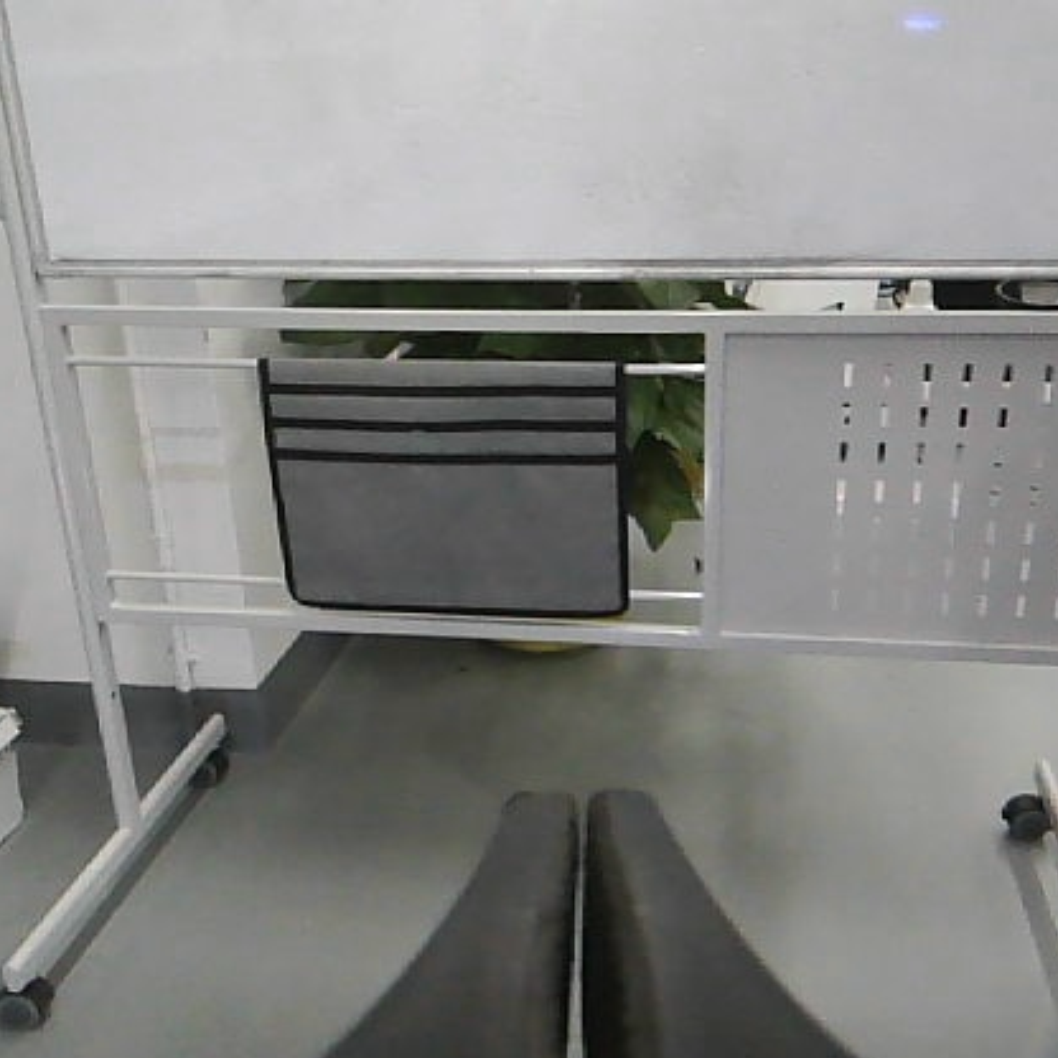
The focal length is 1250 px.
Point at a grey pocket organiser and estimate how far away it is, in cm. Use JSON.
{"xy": [443, 484], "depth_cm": 138.1}
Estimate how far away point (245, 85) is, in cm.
125.6
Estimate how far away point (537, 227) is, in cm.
127.1
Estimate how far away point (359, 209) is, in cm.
129.0
